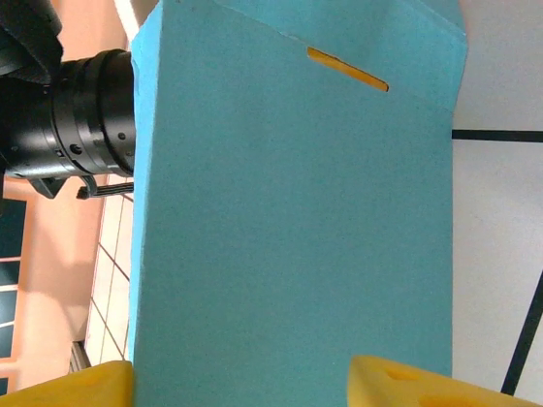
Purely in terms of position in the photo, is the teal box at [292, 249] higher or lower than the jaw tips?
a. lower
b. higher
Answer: b
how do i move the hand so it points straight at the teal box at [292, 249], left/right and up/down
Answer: Right: 0.015 meters, up: 0.019 meters.
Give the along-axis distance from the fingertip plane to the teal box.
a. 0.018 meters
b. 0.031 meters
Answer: b
